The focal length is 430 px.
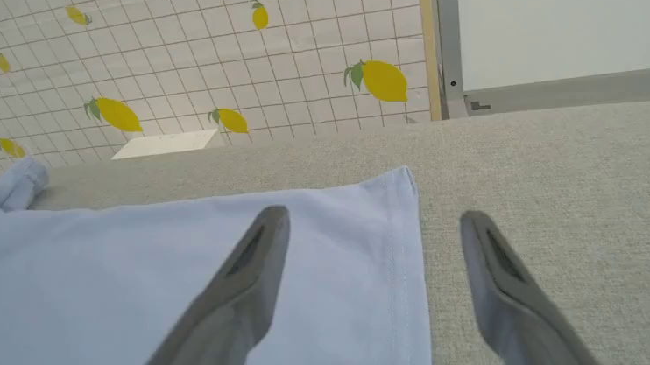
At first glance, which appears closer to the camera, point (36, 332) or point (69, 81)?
point (36, 332)

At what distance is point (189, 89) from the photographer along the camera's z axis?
90.7cm

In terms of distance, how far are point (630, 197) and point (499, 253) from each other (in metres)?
0.186

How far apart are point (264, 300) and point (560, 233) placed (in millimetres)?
180

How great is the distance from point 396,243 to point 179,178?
196mm

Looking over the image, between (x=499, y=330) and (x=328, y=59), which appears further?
(x=328, y=59)

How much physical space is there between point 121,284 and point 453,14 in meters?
0.793

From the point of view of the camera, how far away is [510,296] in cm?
7.8

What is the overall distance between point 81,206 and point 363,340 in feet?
0.859

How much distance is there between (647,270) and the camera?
0.595 feet

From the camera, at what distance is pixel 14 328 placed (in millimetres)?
242

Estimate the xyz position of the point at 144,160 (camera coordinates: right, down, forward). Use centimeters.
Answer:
(-15.8, -1.9, 39.7)

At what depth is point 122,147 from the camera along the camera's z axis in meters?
1.031

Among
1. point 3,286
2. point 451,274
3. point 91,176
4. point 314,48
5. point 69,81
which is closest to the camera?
point 451,274

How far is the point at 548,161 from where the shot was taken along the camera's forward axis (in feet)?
0.866

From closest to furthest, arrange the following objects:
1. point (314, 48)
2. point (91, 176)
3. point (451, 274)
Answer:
point (451, 274), point (91, 176), point (314, 48)

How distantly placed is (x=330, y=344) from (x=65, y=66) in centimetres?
96.6

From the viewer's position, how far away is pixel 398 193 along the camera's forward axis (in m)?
0.265

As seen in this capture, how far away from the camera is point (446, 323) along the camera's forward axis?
0.182 m

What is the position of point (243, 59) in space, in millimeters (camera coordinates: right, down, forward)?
(-153, -235, 844)

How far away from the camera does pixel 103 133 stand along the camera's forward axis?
3.350 ft

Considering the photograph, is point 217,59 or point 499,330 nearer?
point 499,330

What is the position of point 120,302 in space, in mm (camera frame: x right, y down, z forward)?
(-108, 64, 239)
